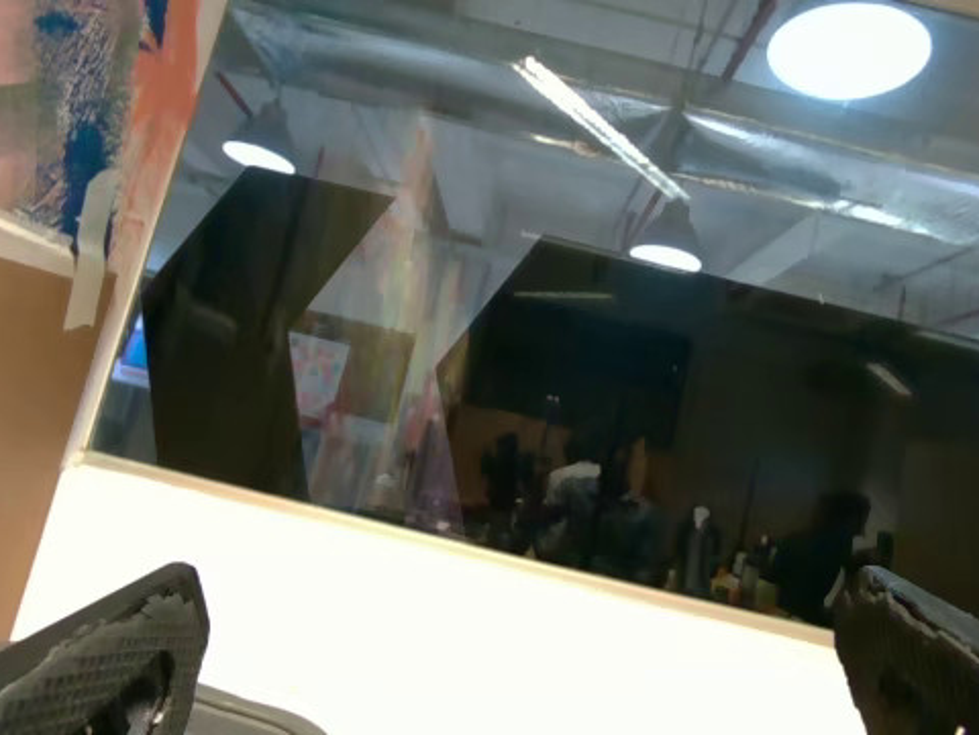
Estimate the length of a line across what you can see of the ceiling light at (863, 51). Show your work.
Real size ≈ 23.2 cm
Opposite edges: (767, 51), (931, 51)
Apparent size = 931 − 767 = 164 px
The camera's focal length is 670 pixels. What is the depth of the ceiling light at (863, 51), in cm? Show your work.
Depth = focal length × real size ÷ apparent size = 670 × 23.2 ÷ 164 = 94.8 cm
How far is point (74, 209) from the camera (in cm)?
73.6
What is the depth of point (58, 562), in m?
0.81
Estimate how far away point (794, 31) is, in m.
0.93
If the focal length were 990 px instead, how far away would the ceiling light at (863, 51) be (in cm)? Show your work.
Depth = focal length × real size ÷ apparent size = 990 × 23.2 ÷ 164 = 140.0 cm
